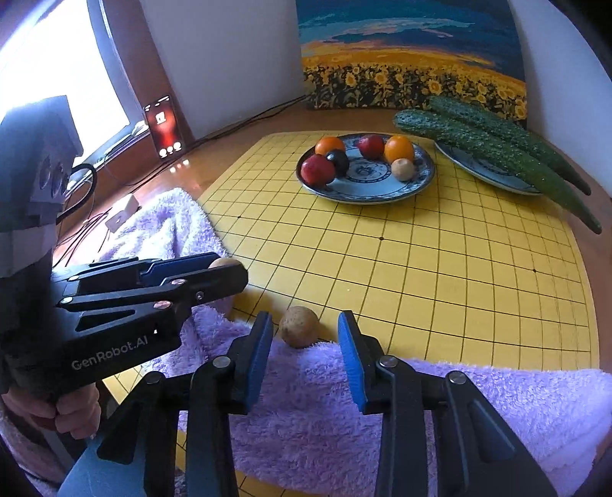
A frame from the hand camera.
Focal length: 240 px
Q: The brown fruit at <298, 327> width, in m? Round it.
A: 0.02 m
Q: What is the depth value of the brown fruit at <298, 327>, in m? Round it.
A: 0.13 m
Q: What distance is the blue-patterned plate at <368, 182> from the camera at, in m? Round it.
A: 0.22 m
